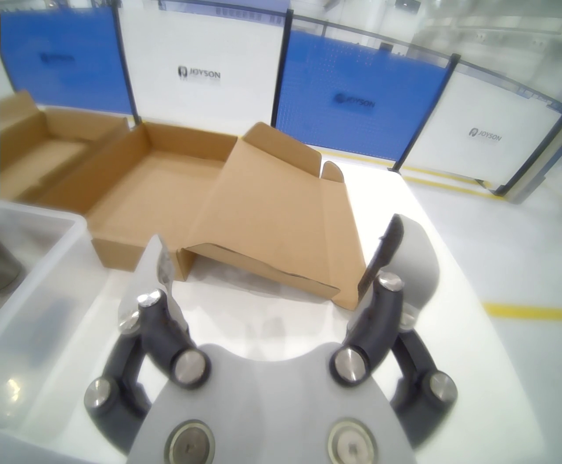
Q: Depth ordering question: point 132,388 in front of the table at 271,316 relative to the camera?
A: yes
